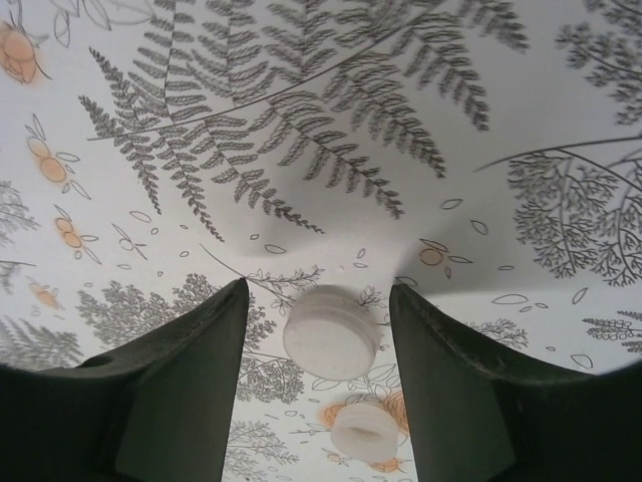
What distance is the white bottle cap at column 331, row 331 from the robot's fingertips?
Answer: Approximately 2.4cm
